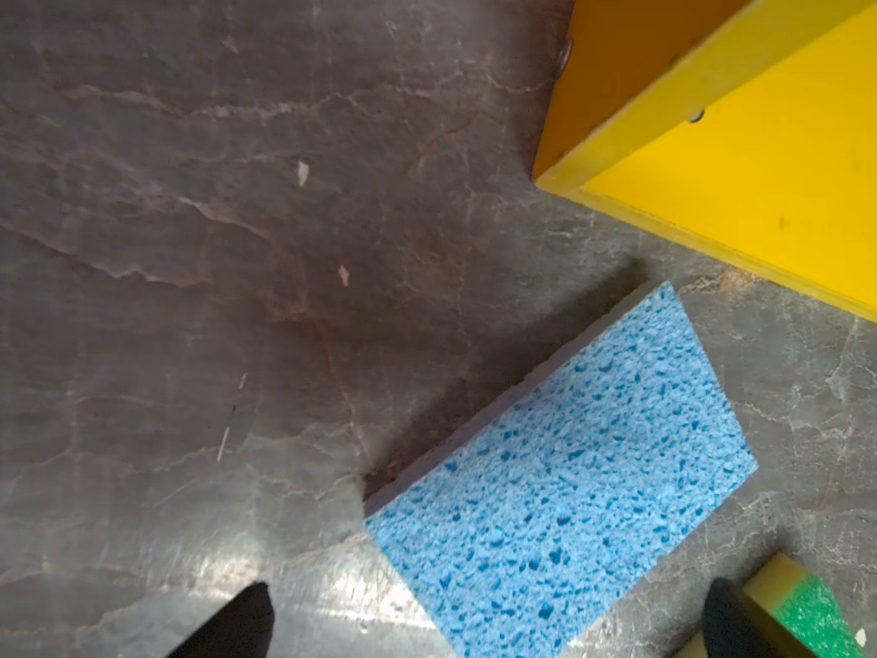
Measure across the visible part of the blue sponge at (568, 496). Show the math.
Real size ≈ 11.9 cm
Edge pixels: (425, 608), (717, 381)
Size in the image = √((717 - 425)² + (608 - 381)²) = 370 px
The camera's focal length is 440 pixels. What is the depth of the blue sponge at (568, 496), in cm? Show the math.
Depth = focal length × real size / size in the image = 440 × 11.9 / 370 = 14.2 cm
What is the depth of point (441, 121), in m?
0.14
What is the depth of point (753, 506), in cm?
17.8
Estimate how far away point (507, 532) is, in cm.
13.7
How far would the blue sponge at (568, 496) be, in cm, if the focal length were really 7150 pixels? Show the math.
Depth = focal length × real size / size in the image = 7150 × 11.9 / 370 = 230.0 cm
